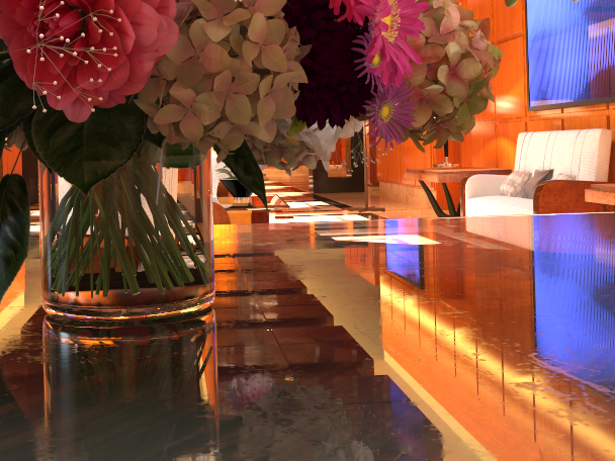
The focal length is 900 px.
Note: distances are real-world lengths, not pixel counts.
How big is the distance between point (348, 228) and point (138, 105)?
852mm

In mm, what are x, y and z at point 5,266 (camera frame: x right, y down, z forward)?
(-210, 26, 616)

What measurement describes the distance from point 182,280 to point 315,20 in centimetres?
23

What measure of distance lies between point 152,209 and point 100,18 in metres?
0.20

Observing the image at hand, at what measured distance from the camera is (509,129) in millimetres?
8903

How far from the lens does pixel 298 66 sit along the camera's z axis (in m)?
0.56

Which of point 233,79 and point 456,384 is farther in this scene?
point 233,79

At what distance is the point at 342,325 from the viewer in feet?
2.17

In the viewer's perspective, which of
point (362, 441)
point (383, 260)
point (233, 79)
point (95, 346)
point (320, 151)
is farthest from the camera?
point (383, 260)

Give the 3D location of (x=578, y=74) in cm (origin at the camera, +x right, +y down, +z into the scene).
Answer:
(214, -125, 722)

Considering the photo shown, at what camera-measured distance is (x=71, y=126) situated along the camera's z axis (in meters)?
0.54

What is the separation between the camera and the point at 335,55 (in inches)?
23.6

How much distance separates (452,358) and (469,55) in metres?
0.26

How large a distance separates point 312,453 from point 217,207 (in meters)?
4.33

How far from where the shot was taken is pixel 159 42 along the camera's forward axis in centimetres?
50

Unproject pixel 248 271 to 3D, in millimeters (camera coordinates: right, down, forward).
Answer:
(-62, 43, 945)

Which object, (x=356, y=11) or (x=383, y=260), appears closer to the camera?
(x=356, y=11)

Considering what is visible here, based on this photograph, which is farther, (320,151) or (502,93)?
(502,93)

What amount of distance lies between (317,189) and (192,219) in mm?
15665

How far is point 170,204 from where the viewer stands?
26.7 inches

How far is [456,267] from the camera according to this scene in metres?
0.95

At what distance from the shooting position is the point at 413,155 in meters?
12.5

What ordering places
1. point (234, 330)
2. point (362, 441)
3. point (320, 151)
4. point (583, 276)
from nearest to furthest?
point (362, 441), point (234, 330), point (320, 151), point (583, 276)
